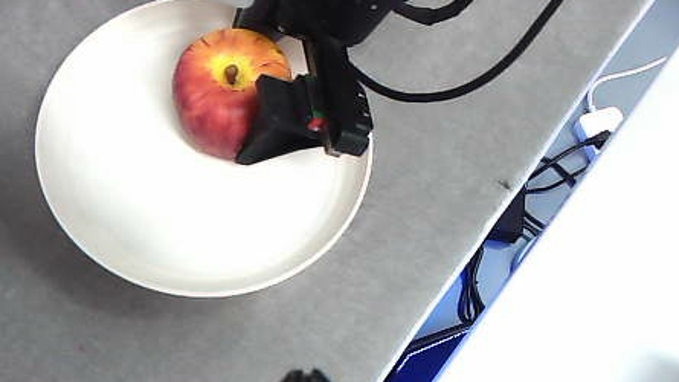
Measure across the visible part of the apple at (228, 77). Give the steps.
Real span ≈ 7.4 cm
Edge pixels: (188, 135), (259, 34)
Span in pixels = sqrt((259 - 188)^2 + (135 - 34)^2) = 123 px
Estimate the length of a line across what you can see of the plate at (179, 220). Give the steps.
Real span ≈ 19.9 cm
Edge pixels: (77, 47), (297, 272)
Span in pixels = sqrt((297 - 77)^2 + (272 - 47)^2) = 315 px
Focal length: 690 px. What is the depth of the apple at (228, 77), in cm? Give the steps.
Distance from the camera = focal length * real span / span in pixels = 690 * 7.4 / 123 = 41.5 cm
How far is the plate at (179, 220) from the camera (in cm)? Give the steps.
Distance from the camera = focal length * real span / span in pixels = 690 * 19.9 / 315 = 43.6 cm
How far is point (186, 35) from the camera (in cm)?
46.1
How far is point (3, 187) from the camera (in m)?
0.43
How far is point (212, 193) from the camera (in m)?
0.43
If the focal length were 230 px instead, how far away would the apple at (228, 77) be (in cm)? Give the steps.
Distance from the camera = focal length * real span / span in pixels = 230 * 7.4 / 123 = 13.8 cm
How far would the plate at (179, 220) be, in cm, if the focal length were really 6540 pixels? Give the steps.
Distance from the camera = focal length * real span / span in pixels = 6540 * 19.9 / 315 = 413.2 cm
